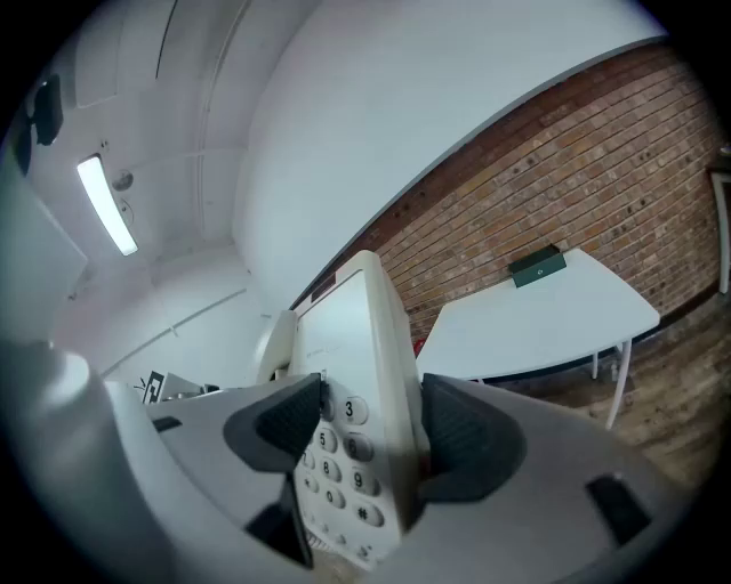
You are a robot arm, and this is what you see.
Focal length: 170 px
At what distance from the camera does the spot at pixel (498, 325) appear, in centimetres? Answer in JSON.
=> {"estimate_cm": 58.4}
Depth-wise, which is further back, the spot at pixel (318, 293) or the spot at pixel (447, 266)? Answer in JSON.
=> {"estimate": "spot at pixel (447, 266)"}
How long would a straight line from the spot at pixel (498, 325) to the spot at pixel (318, 293) be, in centimetres? Answer in JSON.
=> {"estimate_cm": 73.2}
Can you tell if the spot at pixel (323, 343) is closer to the camera than the spot at pixel (491, 241)? Answer in JSON.
=> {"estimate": true}
